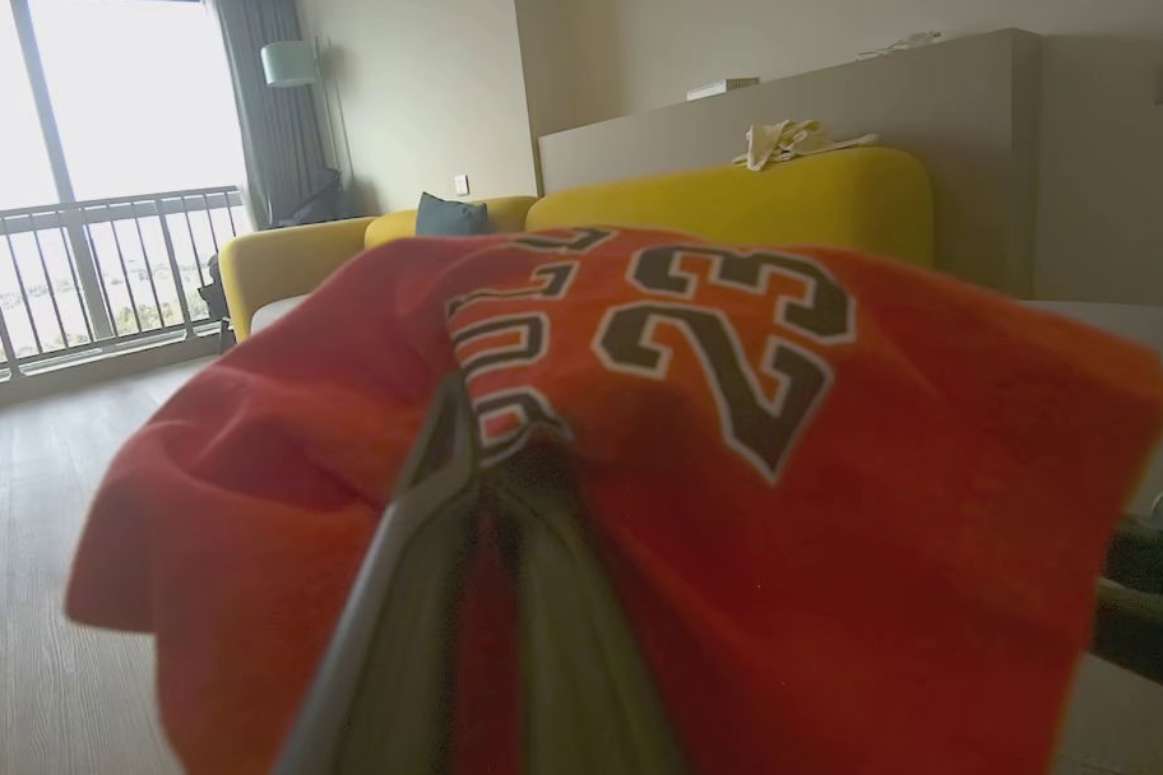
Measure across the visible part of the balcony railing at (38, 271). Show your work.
True span ≈ 71.7 cm
Endpoints: (30, 207), (51, 360)
Span in pixels = √((51 - 30)² + (360 - 207)²) = 154 px
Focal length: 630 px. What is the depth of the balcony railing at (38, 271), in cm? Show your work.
Distance = focal length · true span / span in pixels = 630 · 71.7 / 154 = 293.3 cm
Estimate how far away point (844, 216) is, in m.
1.25
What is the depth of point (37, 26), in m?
2.76
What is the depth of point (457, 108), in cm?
243.5
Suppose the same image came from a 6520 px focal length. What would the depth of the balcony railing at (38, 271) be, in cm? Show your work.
Distance = focal length · true span / span in pixels = 6520 · 71.7 / 154 = 3035.6 cm
